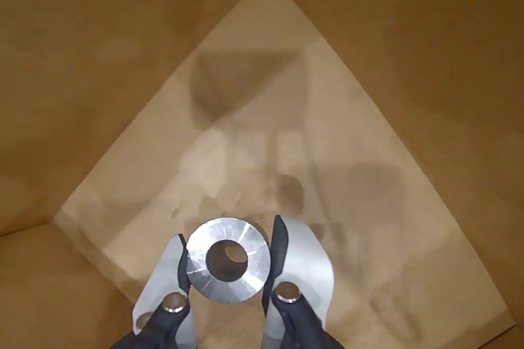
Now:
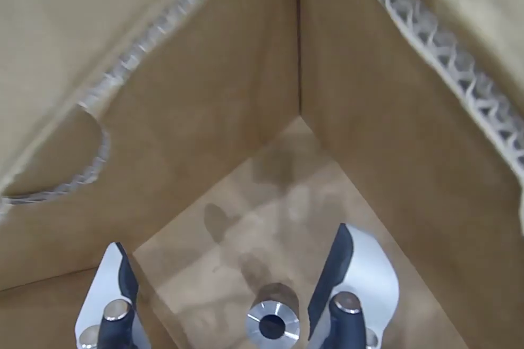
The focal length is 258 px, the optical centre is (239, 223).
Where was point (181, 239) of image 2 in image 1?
[123, 181]
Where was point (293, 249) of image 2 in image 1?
[273, 176]
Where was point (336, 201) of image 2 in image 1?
[326, 102]
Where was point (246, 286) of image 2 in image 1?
hidden
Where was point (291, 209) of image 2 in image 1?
[266, 120]
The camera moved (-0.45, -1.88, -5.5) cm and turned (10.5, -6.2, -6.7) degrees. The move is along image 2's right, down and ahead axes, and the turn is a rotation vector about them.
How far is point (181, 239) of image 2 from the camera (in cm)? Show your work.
Match in image 1: (123, 181)
Lens distortion: small
Without the rotation = (123, 181) rotated by (-10.5, 6.2, 6.7) degrees = (159, 218)
Parallax in x = 159 - 181 = -22 px
Pixels from centre = 159 - 239 = -80 px
Depth = (focal length * move right - pixels from centre * move ahead) / parallax = (258 * (-0.45) - (-80) * (-5.5)) / (-22) = (-116.1 - 440) / (-22) = -556.1 / (-22) = 25.3 cm
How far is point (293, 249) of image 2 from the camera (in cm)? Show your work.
Match in image 1: (273, 176)
Lens distortion: small
Without the rotation = (273, 176) rotated by (-10.5, 6.2, 6.7) degrees = (304, 229)
Parallax in y = 229 - 249 = -20 px
Pixels from centre = 229 - 223 = 6 px
Depth = (focal length * move down - pixels from centre * move ahead) / parallax = (258 * (-1.88) - 6 * (-5.5)) / (-20) = (-485.04 - (-33)) / (-20) = -452.04 / (-20) = 22.6 cm
